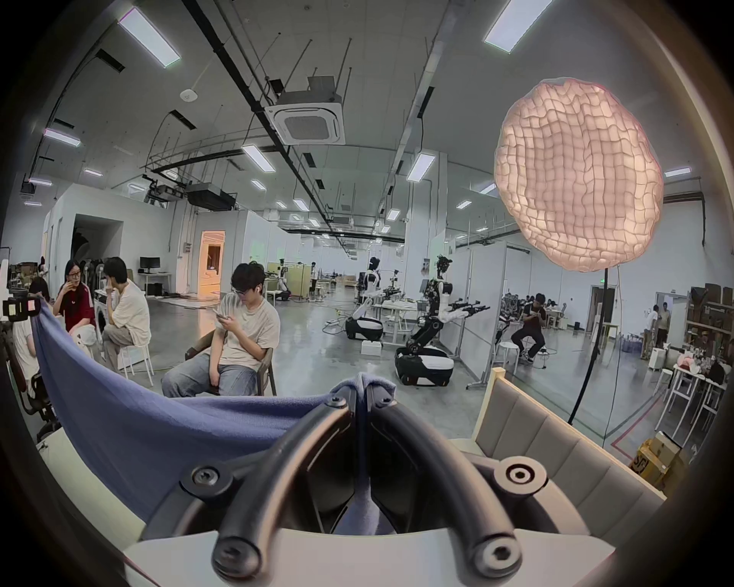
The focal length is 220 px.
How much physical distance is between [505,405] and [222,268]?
761.9cm

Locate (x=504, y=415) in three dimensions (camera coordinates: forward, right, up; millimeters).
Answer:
(689, 563, -502)

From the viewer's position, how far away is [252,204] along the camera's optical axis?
22.208 ft

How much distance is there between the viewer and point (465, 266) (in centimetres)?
325.6

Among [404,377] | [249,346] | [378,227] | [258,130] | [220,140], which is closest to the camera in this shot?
[249,346]

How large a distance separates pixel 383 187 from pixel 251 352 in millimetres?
7120

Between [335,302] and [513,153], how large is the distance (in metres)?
6.45

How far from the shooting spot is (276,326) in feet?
4.69

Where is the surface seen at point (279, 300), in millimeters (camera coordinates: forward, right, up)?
(6907, -2941, -228)

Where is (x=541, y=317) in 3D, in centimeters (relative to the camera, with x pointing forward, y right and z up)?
(317.6, 322.1, -42.3)

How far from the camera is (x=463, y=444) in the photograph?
81.1cm

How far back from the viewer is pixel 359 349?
3.50 meters

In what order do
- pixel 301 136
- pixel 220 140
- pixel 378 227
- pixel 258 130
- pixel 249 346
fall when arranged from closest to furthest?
pixel 249 346, pixel 301 136, pixel 258 130, pixel 220 140, pixel 378 227

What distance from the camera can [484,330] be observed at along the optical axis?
2504 millimetres

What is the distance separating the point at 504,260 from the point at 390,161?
17.145ft

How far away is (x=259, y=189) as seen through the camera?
6432 mm

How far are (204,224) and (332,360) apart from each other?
6649mm

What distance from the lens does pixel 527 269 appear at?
21.990ft

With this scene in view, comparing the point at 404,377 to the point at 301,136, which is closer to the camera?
the point at 404,377

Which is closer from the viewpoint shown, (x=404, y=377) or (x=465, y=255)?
(x=404, y=377)

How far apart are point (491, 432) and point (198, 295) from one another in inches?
313.70

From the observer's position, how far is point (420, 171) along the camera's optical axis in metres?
3.82

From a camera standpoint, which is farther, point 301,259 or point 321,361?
point 301,259
